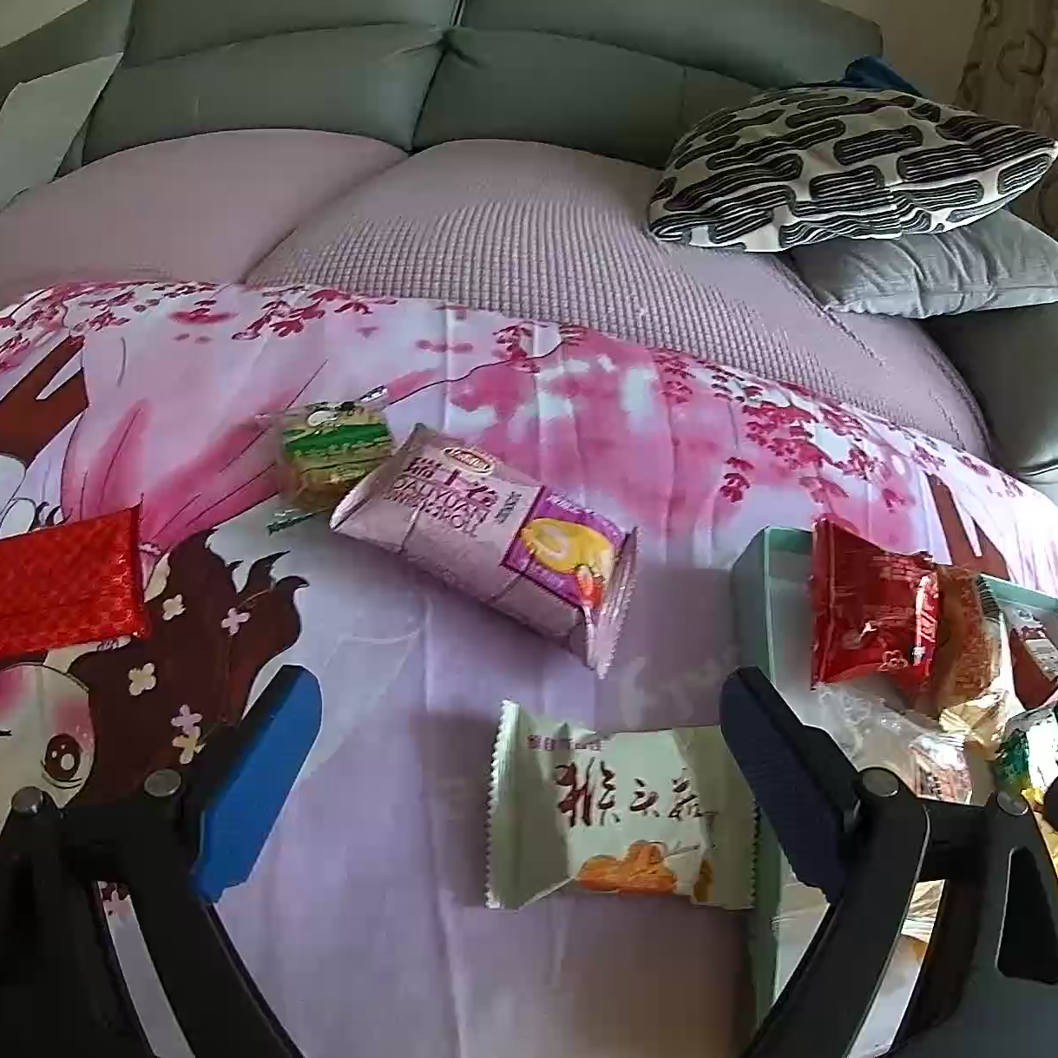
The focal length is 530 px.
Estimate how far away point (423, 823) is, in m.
0.15
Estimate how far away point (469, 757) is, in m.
0.16
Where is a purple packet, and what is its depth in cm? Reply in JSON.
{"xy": [494, 547], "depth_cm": 17.3}
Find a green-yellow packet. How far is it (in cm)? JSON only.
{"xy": [333, 451], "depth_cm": 20.9}
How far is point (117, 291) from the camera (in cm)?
29.5
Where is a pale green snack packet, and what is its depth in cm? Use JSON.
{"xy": [615, 824], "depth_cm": 13.7}
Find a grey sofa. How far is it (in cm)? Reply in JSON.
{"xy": [485, 78], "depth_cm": 62.4}
